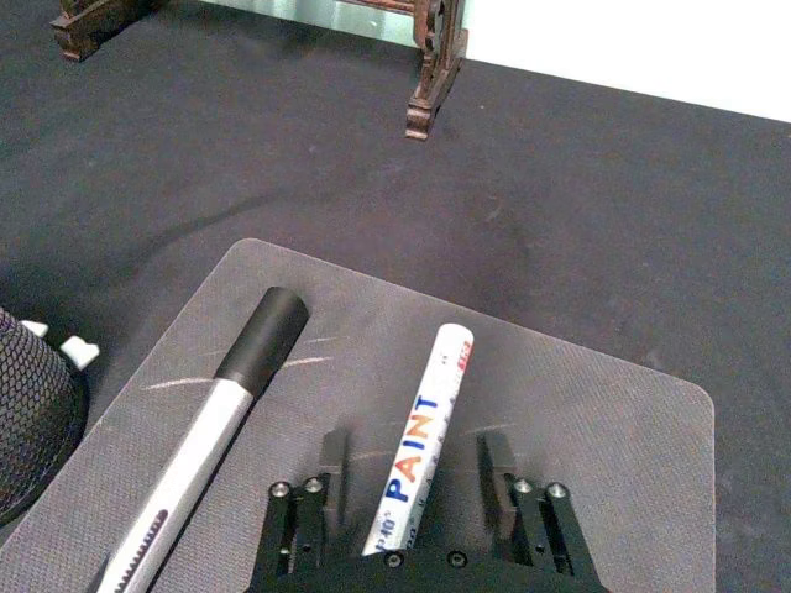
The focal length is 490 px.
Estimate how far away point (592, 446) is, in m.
0.188
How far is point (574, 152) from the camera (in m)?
0.286
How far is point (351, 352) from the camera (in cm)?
21.1
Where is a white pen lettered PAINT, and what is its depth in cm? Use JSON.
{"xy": [414, 451], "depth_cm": 17.1}
